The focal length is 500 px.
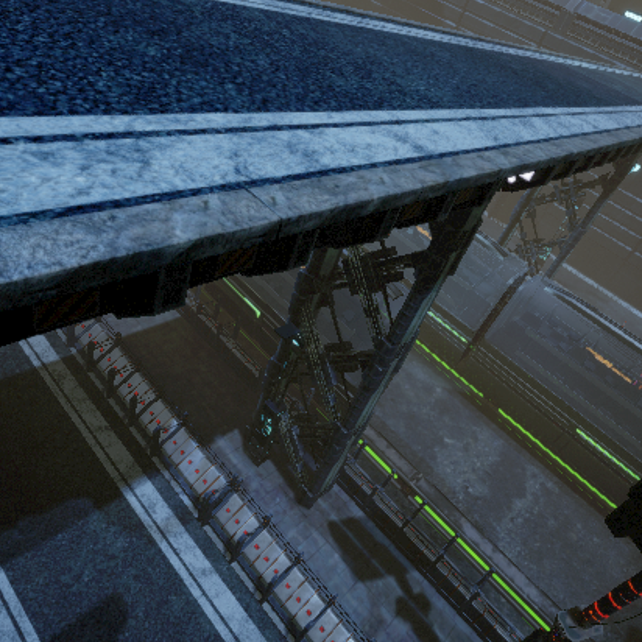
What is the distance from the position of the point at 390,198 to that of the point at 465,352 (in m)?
19.1

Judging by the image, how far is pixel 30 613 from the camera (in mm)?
11320

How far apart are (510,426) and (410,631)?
10512 millimetres

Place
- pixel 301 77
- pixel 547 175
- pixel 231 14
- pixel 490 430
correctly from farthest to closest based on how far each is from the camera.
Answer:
pixel 490 430, pixel 547 175, pixel 231 14, pixel 301 77

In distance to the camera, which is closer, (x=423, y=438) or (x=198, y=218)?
(x=198, y=218)

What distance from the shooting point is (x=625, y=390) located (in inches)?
720

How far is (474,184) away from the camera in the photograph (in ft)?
12.3

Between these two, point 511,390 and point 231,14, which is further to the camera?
point 511,390

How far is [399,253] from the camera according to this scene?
77.7 feet

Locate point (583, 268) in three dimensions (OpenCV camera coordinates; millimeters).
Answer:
(17927, -3643, 32783)

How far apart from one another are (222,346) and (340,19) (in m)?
12.5

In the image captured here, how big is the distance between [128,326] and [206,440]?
529 cm

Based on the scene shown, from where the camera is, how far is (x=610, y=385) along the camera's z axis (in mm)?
17492

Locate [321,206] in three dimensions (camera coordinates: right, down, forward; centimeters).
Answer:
(1, -59, 252)

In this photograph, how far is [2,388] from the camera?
14839 millimetres

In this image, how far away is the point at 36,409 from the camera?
1468 cm

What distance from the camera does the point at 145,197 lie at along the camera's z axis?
2200 mm

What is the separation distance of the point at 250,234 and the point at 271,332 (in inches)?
625

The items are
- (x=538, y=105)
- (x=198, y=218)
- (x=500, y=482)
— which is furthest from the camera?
(x=500, y=482)

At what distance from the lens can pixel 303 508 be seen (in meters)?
14.8

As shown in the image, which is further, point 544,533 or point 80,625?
point 544,533

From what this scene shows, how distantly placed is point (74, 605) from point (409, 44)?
13.1 metres

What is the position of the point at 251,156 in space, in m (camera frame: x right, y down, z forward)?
(-0.38, -0.93, 2.76)
